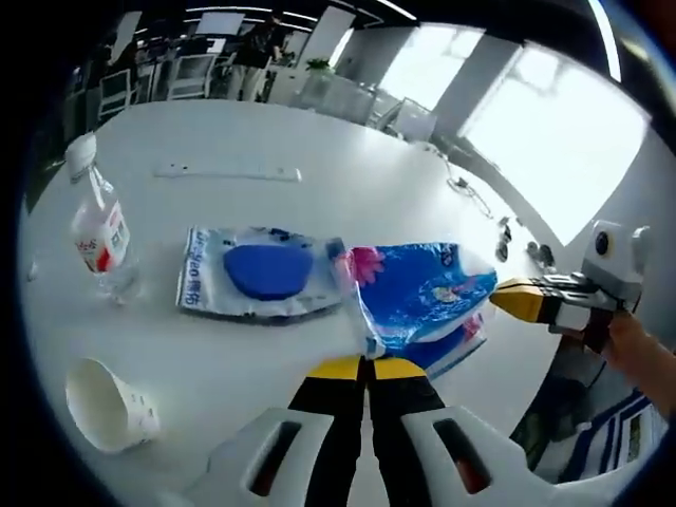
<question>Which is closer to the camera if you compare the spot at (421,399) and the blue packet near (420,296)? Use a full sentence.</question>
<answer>Comparing the spot at (421,399) with the blue packet near (420,296), the nearer to the camera is the spot at (421,399).</answer>
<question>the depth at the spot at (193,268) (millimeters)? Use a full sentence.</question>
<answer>The range from the camera to the spot at (193,268) is 192 millimeters.</answer>
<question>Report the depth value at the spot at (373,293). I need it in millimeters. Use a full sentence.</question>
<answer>From the look of it, the spot at (373,293) is 135 millimeters from the camera.</answer>
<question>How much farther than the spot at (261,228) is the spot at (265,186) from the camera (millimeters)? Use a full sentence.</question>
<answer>The difference in camera distance, the spot at (265,186) minus the spot at (261,228), is 74 millimeters.</answer>
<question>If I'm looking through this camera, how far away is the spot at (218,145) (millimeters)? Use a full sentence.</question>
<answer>The camera is separated from the spot at (218,145) by 374 millimeters.</answer>
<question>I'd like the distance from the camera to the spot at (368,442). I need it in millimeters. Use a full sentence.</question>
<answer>From where the picture was taken, the spot at (368,442) is about 171 millimeters away.</answer>
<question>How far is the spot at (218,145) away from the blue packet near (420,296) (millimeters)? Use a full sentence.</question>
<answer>The actual distance between the spot at (218,145) and the blue packet near (420,296) is close to 505 millimeters.</answer>
